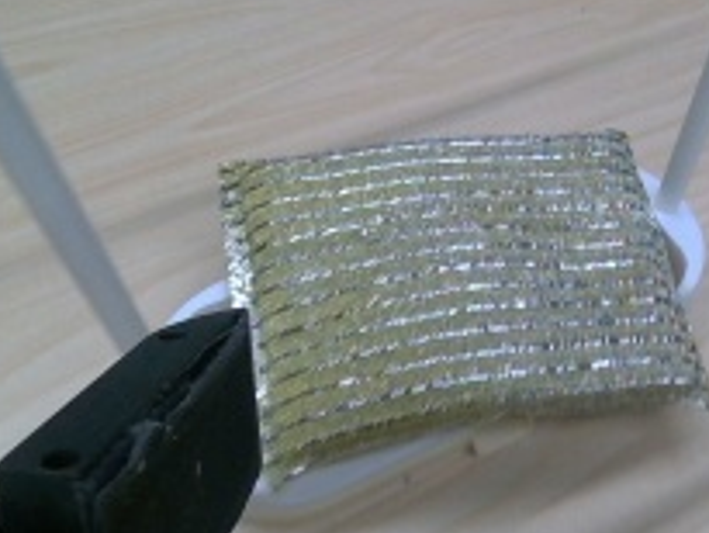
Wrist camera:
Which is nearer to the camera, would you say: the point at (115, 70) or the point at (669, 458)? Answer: The point at (669, 458).
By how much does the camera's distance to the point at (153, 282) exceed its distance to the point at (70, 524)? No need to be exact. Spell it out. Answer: Nineteen centimetres.
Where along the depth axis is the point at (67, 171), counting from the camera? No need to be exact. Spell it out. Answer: Twenty-eight centimetres.
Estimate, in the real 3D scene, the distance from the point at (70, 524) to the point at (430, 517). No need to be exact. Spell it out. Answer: Fifteen centimetres.
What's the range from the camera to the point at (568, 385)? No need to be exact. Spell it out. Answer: Eighteen centimetres.
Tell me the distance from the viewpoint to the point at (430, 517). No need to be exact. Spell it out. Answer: Twenty centimetres.
